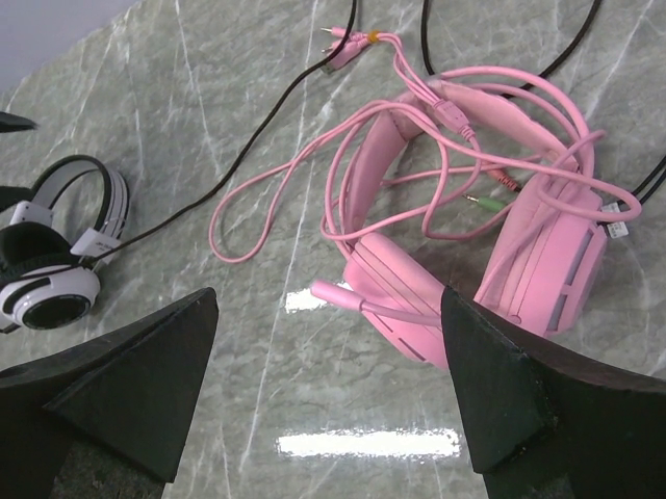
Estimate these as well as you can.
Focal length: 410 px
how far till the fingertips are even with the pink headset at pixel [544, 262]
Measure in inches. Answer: Around 1.8 inches.
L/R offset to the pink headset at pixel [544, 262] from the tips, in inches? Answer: 4.3 inches to the right.
